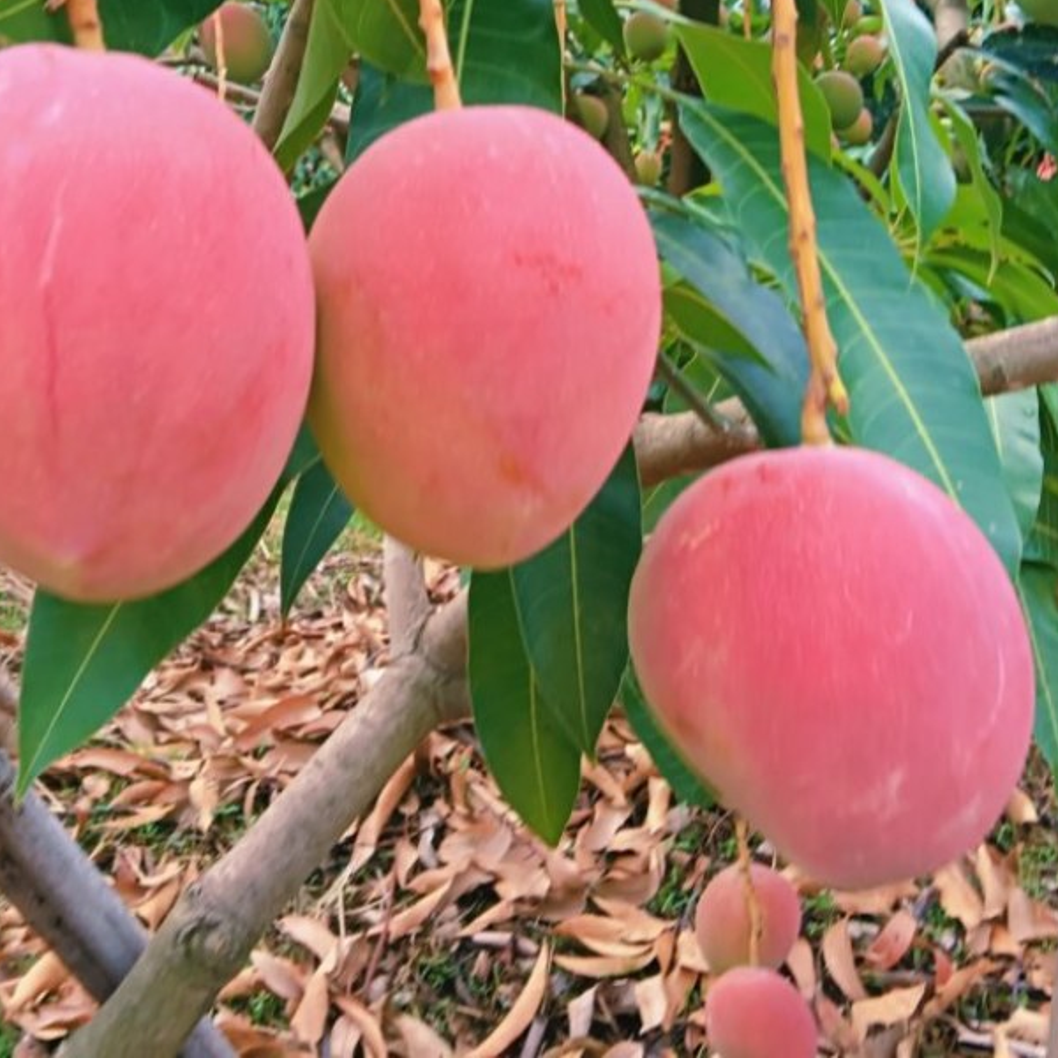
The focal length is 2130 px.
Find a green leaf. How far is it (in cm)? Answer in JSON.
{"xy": [871, 323], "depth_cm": 66.9}
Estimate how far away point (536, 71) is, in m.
0.670
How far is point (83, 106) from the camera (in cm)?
47.6
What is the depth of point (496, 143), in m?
0.522
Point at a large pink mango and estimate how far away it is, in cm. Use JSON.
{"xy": [80, 314], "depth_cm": 45.8}
